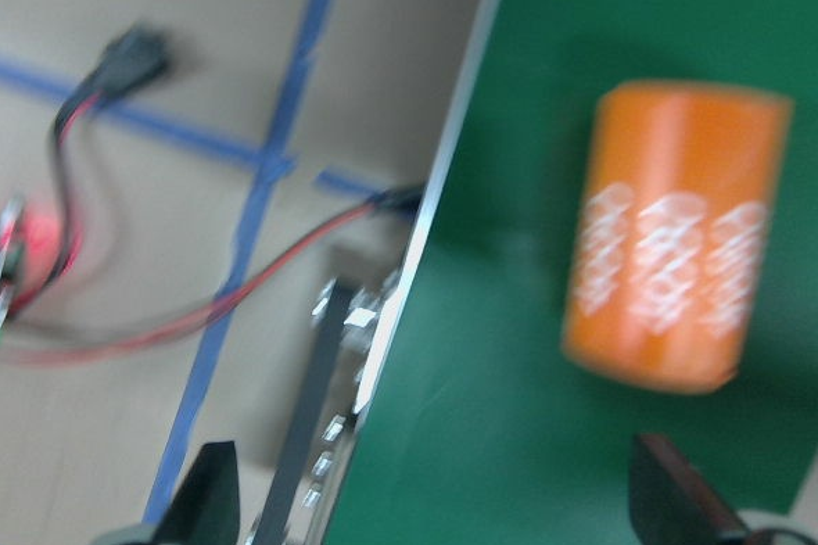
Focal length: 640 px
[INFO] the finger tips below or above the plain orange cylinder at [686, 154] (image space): below
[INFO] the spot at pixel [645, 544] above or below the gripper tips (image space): below
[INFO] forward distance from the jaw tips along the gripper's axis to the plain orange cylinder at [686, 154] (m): 0.031
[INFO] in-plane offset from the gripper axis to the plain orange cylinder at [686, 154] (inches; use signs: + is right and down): 3.0, -2.9
